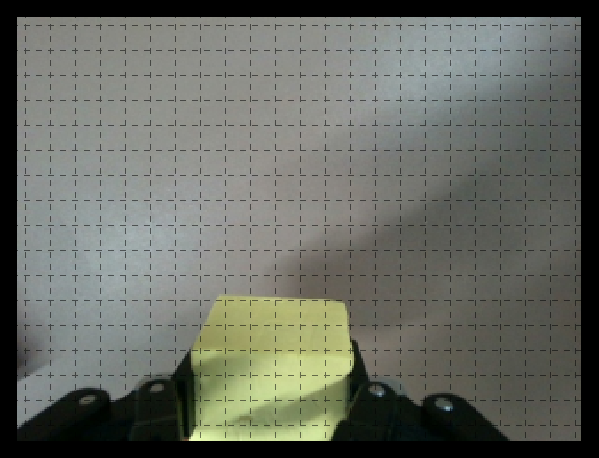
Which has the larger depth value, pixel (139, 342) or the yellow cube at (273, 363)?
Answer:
Pixel (139, 342)
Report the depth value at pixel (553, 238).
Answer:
Around 26.0 centimetres
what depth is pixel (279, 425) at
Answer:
Around 12.6 centimetres
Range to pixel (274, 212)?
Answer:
Around 25.1 centimetres
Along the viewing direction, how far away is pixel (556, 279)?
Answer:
Around 26.4 centimetres
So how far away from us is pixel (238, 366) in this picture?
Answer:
Around 12.4 centimetres
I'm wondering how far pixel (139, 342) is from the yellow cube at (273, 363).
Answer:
Around 17.6 centimetres
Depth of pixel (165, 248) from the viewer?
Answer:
Around 25.1 centimetres
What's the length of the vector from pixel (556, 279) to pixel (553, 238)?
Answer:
Around 3.1 centimetres
